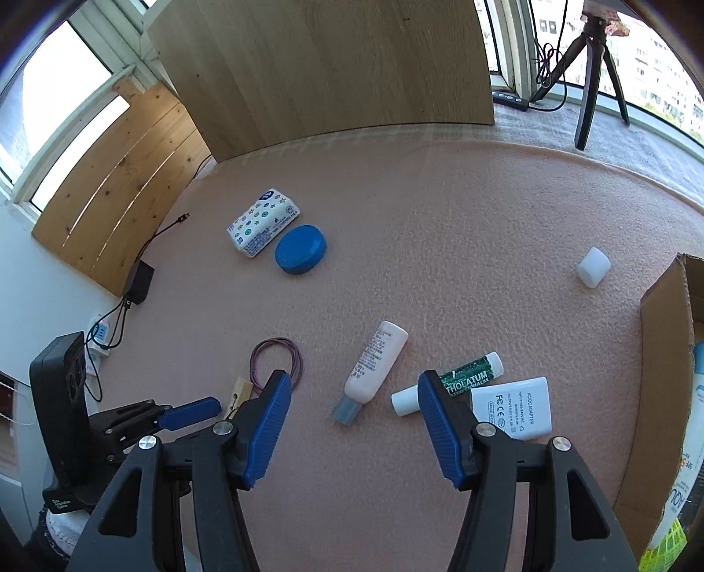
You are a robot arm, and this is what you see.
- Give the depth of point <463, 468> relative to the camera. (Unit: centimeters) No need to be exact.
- About 6 centimeters.
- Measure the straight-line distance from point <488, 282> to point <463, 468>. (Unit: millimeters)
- About 147 millimeters.
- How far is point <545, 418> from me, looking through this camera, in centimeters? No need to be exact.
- About 11 centimeters.
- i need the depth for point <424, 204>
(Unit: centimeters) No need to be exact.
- About 23 centimeters.
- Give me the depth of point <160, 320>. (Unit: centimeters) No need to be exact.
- About 31 centimeters.
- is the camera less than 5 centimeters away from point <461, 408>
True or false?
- False.
